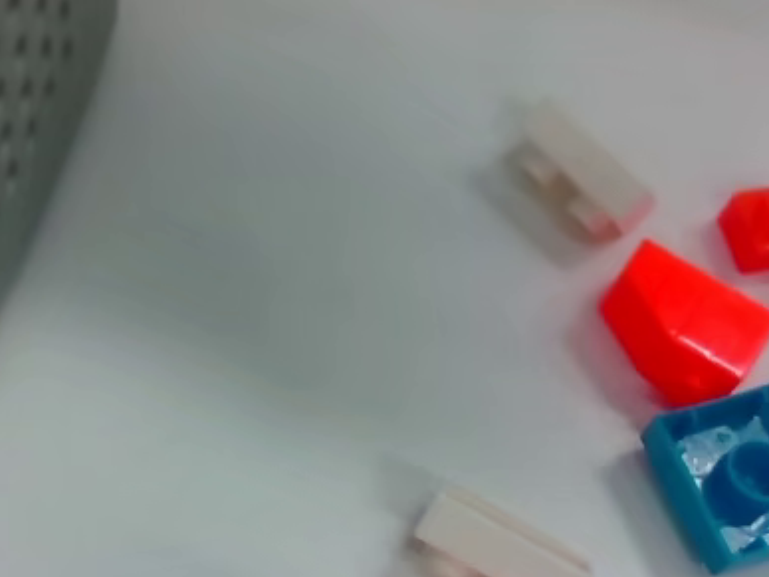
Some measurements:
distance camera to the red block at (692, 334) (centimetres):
23.9
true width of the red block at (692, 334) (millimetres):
30
